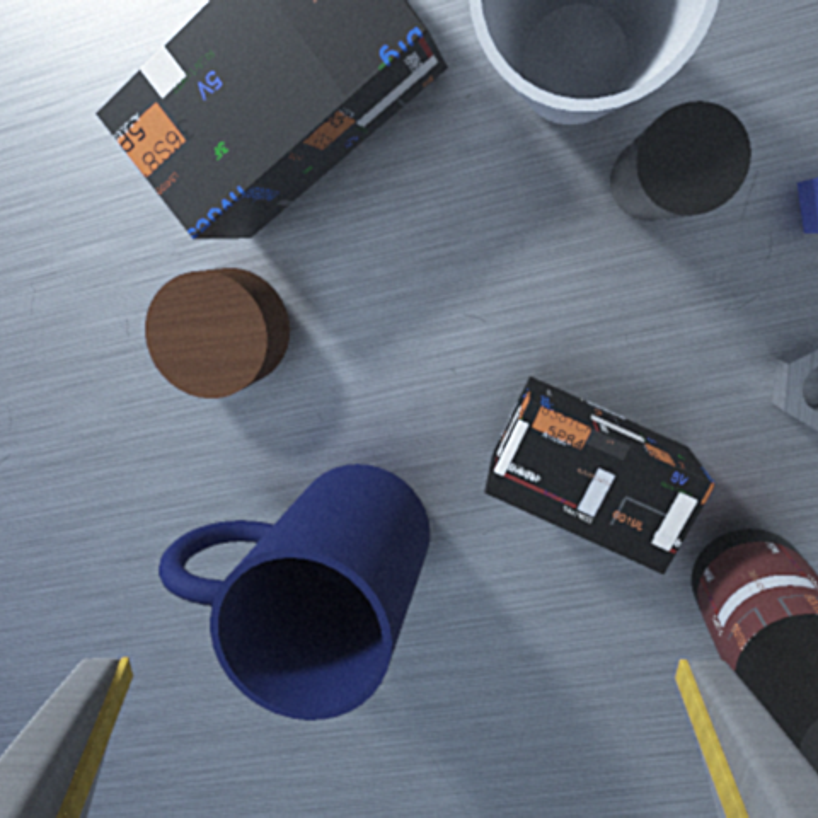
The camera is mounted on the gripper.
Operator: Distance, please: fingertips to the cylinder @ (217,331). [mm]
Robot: 230
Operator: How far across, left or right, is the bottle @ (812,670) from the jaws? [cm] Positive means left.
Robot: -12.4
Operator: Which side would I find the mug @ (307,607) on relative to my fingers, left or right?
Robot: left
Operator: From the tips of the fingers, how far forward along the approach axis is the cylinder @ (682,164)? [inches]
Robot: 6.0
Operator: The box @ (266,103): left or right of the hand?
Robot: left
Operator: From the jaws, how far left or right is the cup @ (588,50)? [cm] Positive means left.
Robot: -7.0
